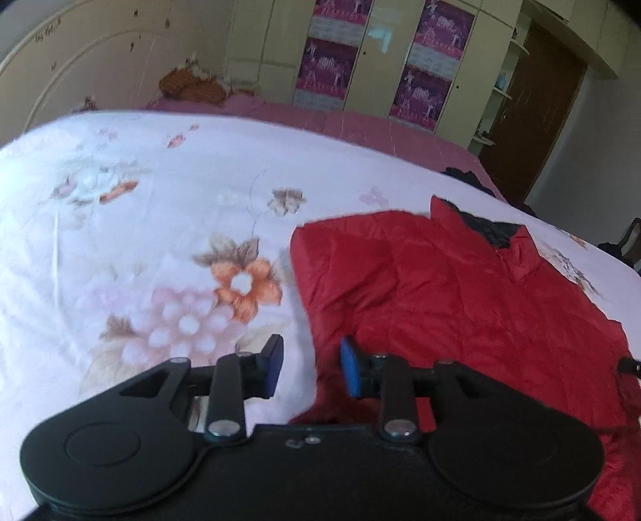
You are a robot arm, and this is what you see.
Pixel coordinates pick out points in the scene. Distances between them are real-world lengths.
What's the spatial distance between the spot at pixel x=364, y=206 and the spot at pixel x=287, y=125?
roughly 115.3 cm
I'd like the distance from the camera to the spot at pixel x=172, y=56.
roughly 106.2 cm
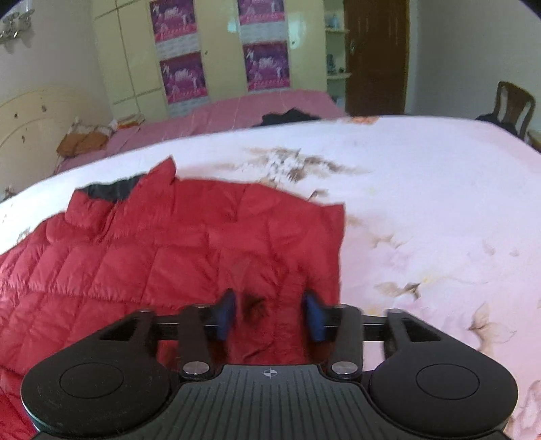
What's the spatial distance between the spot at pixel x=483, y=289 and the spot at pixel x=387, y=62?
roughly 296.8 cm
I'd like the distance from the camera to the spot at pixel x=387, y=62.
roughly 208.3 cm
